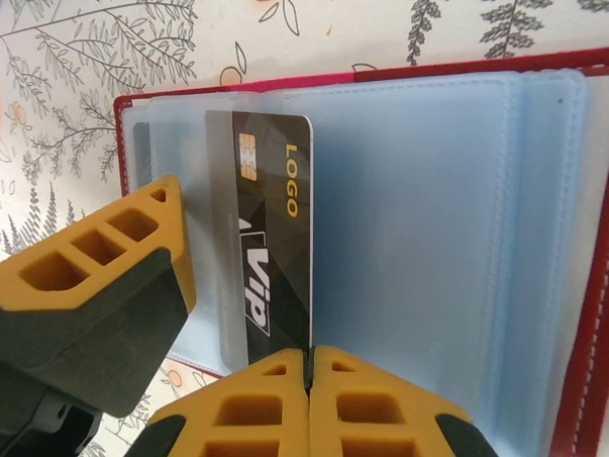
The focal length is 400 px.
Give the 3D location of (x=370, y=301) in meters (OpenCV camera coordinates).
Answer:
(0.017, 0.018, 0.101)

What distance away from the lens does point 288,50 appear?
0.108 m

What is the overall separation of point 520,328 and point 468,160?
3.6cm

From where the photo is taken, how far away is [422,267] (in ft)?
0.298

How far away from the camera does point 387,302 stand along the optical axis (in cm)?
9.8

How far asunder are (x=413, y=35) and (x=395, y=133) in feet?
0.074

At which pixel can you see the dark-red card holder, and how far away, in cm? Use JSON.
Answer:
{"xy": [427, 226], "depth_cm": 8.8}

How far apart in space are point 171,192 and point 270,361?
61mm

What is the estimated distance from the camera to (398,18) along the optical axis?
0.089 metres

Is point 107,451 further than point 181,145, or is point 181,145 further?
point 107,451

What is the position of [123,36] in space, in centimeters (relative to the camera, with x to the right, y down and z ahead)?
(-6.7, -7.1, 14.6)

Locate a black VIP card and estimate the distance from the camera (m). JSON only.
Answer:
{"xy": [273, 237], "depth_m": 0.099}

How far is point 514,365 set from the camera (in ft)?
0.274

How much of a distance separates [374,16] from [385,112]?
0.95 inches

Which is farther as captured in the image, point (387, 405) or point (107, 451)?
point (107, 451)

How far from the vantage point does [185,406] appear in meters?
0.067

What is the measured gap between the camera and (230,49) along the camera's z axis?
0.389ft

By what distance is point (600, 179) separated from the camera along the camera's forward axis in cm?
7.0

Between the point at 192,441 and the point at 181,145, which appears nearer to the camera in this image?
the point at 192,441
